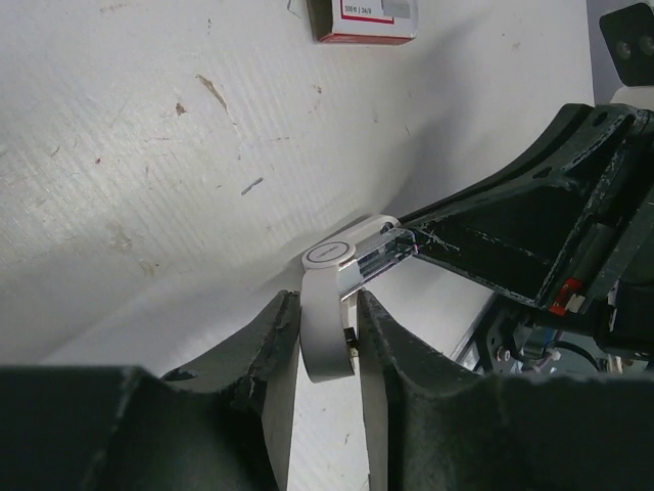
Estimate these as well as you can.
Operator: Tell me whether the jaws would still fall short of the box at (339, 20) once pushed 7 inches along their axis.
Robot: no
